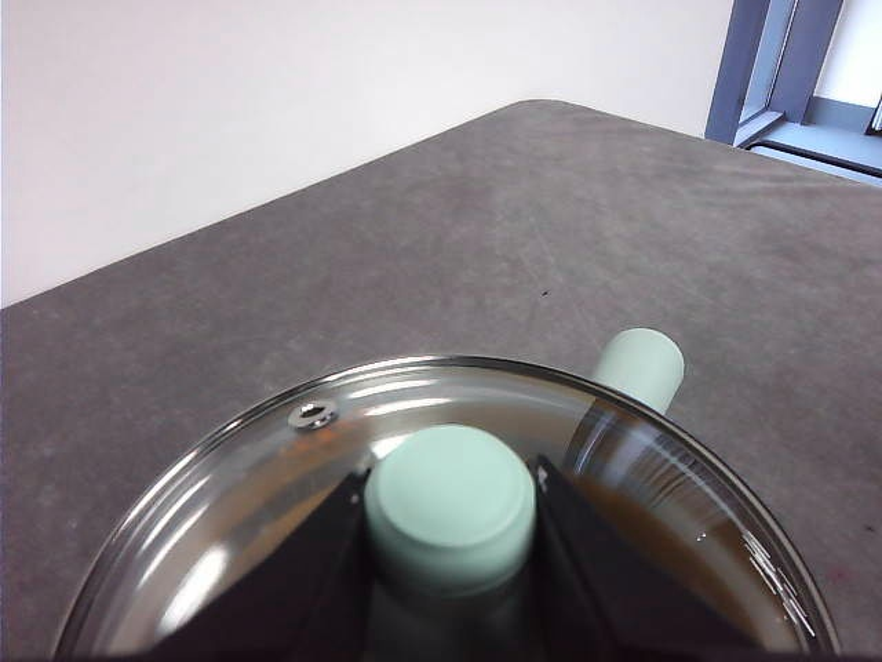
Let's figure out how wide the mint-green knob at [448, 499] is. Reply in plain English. From the image, the width of the mint-green knob at [448, 499] is estimated at 26 mm.
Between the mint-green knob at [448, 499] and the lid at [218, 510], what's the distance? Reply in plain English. The estimated distance from the lid at [218, 510] to the mint-green knob at [448, 499] is 81 mm.
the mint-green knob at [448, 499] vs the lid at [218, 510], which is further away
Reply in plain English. Of the mint-green knob at [448, 499] and the lid at [218, 510], the one farther from the camera is the lid.
